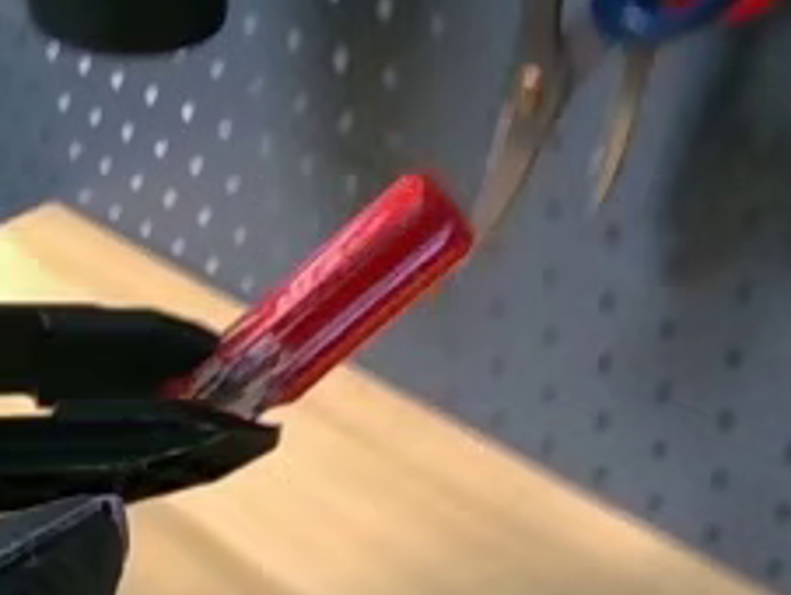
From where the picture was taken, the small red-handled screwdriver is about 320 mm away.
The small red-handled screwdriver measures 24 mm across.
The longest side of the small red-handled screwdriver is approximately 77 mm.
